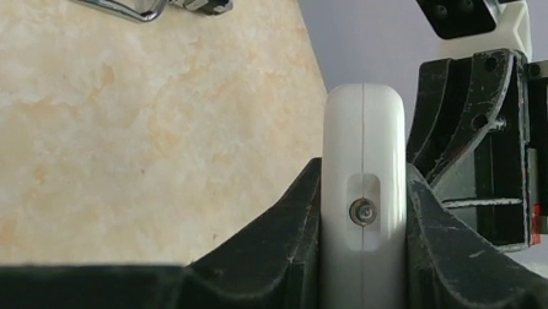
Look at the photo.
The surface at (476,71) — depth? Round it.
~10 in
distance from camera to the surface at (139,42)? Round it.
~21 in
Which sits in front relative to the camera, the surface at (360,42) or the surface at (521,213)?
the surface at (521,213)
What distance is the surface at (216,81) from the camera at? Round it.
~24 in
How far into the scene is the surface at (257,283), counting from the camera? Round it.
~3 in
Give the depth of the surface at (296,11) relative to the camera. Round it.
~33 in
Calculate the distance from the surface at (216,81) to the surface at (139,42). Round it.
~4 in
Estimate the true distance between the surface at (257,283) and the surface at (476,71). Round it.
~9 in
